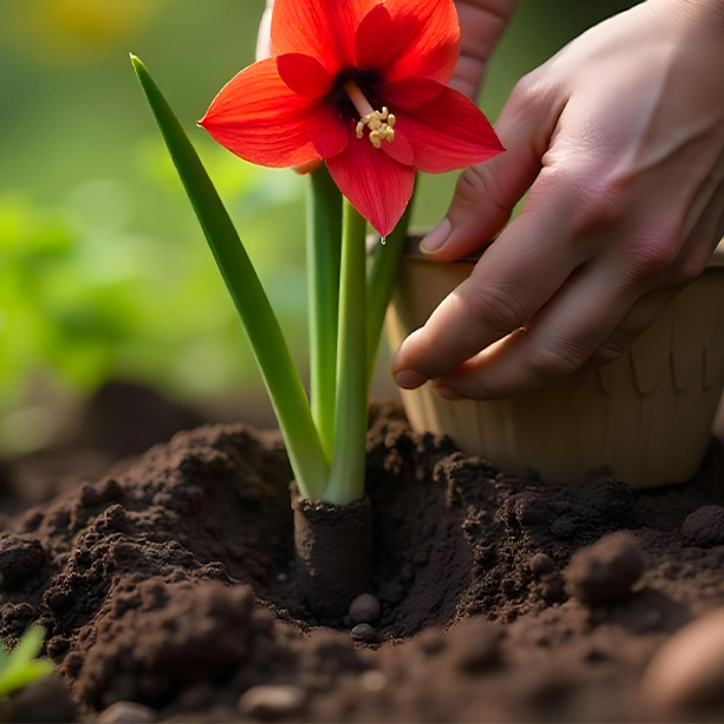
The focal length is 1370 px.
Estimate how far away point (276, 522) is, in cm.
55.5
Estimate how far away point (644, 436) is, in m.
0.511
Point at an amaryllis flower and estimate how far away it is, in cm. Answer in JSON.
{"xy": [354, 88], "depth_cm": 46.5}
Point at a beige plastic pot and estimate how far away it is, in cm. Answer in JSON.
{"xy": [602, 401], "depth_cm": 50.4}
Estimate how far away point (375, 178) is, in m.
0.460
